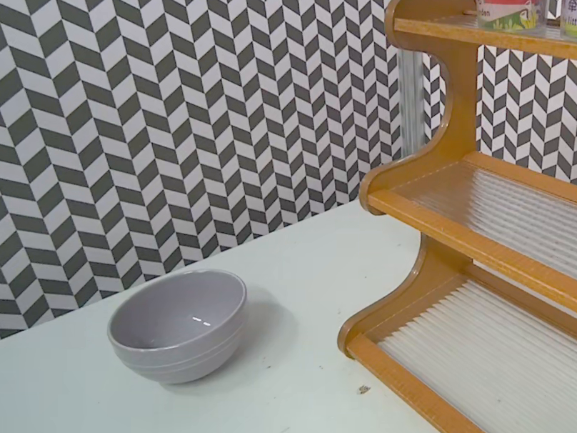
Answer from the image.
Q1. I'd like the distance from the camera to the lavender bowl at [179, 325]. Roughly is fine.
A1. Looks like 55 centimeters.

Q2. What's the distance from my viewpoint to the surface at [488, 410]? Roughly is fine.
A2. Maybe 39 centimeters.

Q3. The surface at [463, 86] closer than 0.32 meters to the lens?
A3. No

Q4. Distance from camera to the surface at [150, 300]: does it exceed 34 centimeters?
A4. Yes

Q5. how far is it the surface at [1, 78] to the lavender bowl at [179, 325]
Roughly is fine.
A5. Just about 31 centimeters.

